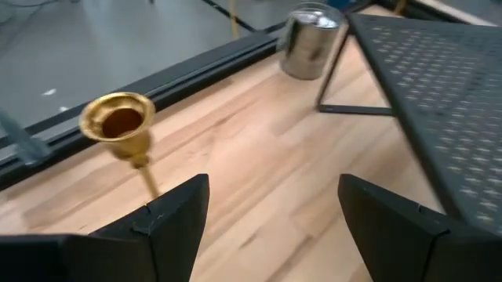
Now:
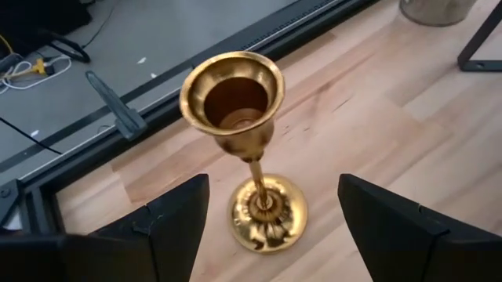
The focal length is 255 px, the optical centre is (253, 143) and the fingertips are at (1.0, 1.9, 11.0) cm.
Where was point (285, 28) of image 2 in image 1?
[189, 74]
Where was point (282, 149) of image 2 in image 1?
[185, 170]
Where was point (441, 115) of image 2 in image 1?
[305, 143]
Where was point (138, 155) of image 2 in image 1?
[40, 182]
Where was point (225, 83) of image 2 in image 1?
[115, 112]
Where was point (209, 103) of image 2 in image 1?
[105, 125]
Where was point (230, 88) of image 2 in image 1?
[119, 115]
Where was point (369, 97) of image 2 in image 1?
[255, 130]
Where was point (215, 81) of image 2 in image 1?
[108, 110]
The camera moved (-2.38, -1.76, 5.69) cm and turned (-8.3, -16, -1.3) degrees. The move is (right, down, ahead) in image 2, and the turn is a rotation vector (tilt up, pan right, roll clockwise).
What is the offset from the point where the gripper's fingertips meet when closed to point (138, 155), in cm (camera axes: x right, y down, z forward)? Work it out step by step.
Same point in image 1: (40, 182)
Lens distortion: small
Corrected for the turn = (40, 182) rotated by (8.3, 16, 1.3) degrees = (141, 138)
Disparity in y = 138 − 155 = -17 px
Pixels from centre = 138 − 143 = -5 px
Depth = (focal length × move down − pixels from centre × move ahead) ÷ disparity = (255 × (-1.76) − (-5) × 5.69) ÷ (-17) = (-448.8 − (-28.45)) ÷ (-17) = -420.35 ÷ (-17) = 24.7 cm
Right of the camera = (x − centre x) × depth ÷ focal length = (138 − 253) × 24.7 ÷ 255 = -11.1 cm
Down from the camera = (y − centre y) × depth ÷ focal length = (155 − 143) × 24.7 ÷ 255 = 1.2 cm
From the fingertips = (right, down, depth) − fingertips = (-11.1, 1.2, 24.7) − (1.0, 1.9, 11.0) = (-12.1, -0.7, 13.7) cm
Would the fingertips close on that exact spot? no
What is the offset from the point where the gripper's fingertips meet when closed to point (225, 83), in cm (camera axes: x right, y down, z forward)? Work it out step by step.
Same point in image 1: (115, 112)
Lens distortion: small
Corrected for the turn = (115, 112) rotated by (8.3, 16, 1.3) degrees = (196, 76)
Disparity in x = 196 − 225 = -29 px
Pixels from centre = 196 − 253 = -57 px
Depth = (focal length × move right − pixels from centre × move ahead) ÷ disparity = (255 × (-2.38) − (-57) × 5.69) ÷ (-29) = (-606.9 − (-324.33)) ÷ (-29) = -282.57 ÷ (-29) = 9.7 cm
Right of the camera = (x − centre x) × depth ÷ focal length = (225 − 253) × 9.7 ÷ 255 = -1.1 cm
Down from the camera = (y − centre y) × depth ÷ focal length = (83 − 143) × 9.7 ÷ 255 = -2.3 cm
From the fingertips = (right, down, depth) − fingertips = (-1.1, -2.3, 9.7) − (1.0, 1.9, 11.0) = (-2.1, -4.2, -1.3) cm
Would the fingertips close on that exact spot? no
